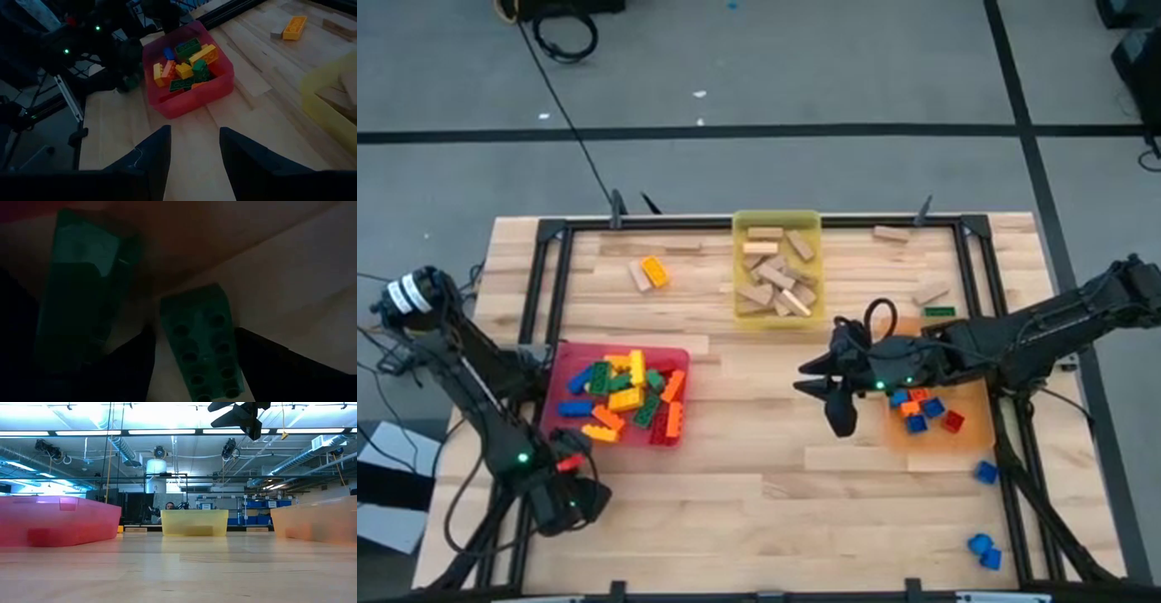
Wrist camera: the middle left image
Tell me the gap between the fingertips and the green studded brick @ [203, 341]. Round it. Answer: 2 centimeters
